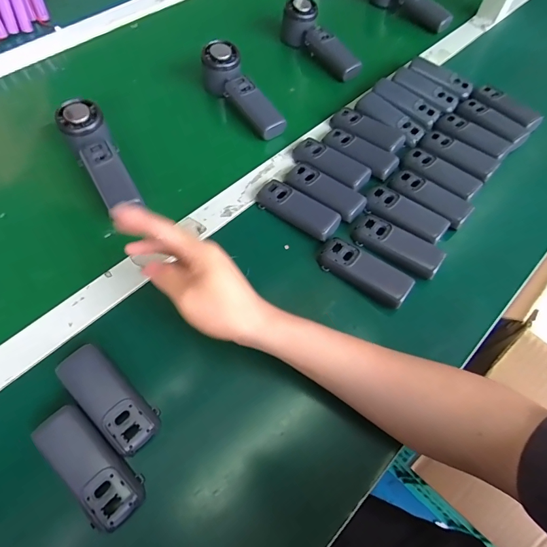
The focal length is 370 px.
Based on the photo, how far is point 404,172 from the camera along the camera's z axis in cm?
48.5

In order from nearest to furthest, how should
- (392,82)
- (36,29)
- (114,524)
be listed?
(114,524)
(392,82)
(36,29)

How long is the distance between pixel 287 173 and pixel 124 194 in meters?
0.202

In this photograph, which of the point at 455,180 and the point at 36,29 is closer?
the point at 455,180

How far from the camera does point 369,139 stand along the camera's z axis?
504mm

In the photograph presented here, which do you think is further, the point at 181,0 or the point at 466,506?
the point at 181,0

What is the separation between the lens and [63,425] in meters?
0.321

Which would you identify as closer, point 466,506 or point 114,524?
point 114,524

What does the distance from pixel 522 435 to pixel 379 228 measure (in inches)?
9.64

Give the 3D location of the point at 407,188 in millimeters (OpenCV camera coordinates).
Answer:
(170, -108, 471)

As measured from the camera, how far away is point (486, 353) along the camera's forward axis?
0.478 meters

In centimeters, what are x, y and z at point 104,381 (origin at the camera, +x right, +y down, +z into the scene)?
(-15.6, 10.0, 34.2)

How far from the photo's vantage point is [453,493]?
0.408 metres

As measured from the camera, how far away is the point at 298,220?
0.444 metres

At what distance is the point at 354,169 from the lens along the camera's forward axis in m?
0.480

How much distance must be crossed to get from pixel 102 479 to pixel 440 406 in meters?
0.284

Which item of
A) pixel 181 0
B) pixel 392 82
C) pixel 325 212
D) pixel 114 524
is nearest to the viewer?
pixel 114 524

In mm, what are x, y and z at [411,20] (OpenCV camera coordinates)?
(252, -460, 675)

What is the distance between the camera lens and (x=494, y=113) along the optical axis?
54.8cm

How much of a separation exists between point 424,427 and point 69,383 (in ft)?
1.032

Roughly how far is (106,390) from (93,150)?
0.288m

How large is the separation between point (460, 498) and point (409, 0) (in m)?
0.768

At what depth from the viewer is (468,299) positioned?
438mm
